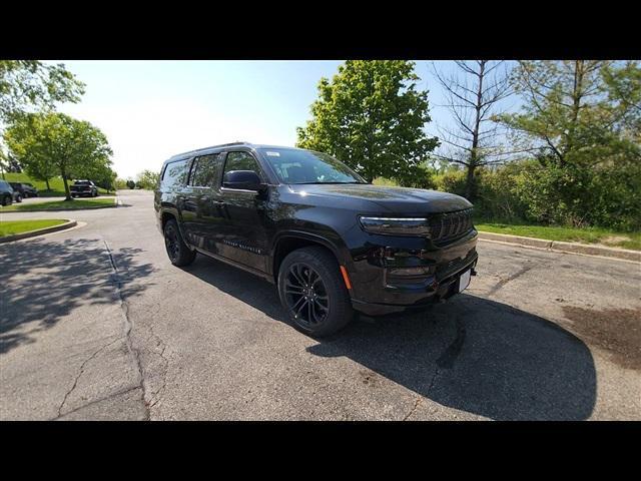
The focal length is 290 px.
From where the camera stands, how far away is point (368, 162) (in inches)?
497

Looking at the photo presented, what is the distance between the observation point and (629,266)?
209 inches

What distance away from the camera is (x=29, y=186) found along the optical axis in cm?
3173

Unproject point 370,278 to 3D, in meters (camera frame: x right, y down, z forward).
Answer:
(0.41, 0.31, 2.39)

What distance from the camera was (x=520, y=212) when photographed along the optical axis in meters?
10.8

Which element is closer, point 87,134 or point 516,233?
point 516,233

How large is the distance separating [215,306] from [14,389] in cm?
179

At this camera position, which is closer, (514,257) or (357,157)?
(514,257)

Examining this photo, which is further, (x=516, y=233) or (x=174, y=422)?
(x=516, y=233)

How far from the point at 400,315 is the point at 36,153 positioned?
94.3 ft

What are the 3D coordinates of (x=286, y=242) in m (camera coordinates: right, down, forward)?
(-0.36, 0.02, 3.09)

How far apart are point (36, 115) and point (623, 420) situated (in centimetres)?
1529

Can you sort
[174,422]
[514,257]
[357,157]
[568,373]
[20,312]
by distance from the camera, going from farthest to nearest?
[357,157]
[514,257]
[20,312]
[568,373]
[174,422]

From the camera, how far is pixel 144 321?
3.30m

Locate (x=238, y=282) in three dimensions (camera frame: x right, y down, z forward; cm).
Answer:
(-127, 64, 452)

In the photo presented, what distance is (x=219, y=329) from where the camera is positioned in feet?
10.2

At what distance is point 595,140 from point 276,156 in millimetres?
10283

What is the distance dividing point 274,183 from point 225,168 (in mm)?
1131

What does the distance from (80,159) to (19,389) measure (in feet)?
85.6

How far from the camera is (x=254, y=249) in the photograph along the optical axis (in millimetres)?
3385

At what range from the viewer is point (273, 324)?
126 inches

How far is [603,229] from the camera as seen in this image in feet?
25.8

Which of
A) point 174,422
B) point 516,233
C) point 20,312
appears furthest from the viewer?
point 516,233
